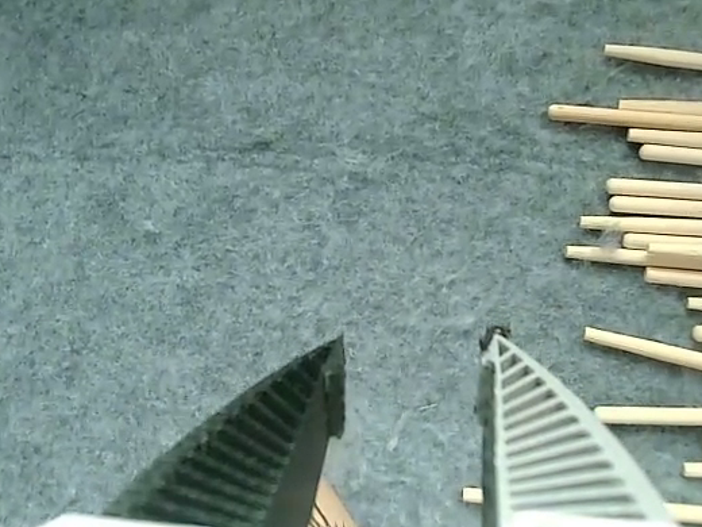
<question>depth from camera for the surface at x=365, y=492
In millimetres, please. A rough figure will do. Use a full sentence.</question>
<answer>Along the camera's viewing axis, the surface at x=365, y=492 is 223 mm out.</answer>
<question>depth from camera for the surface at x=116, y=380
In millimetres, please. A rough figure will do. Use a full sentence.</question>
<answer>Along the camera's viewing axis, the surface at x=116, y=380 is 249 mm out.</answer>
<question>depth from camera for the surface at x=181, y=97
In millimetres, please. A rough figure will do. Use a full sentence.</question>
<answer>Along the camera's viewing axis, the surface at x=181, y=97 is 253 mm out.</answer>
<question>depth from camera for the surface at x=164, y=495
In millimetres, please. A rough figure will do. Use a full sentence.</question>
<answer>Along the camera's viewing axis, the surface at x=164, y=495 is 87 mm out.</answer>
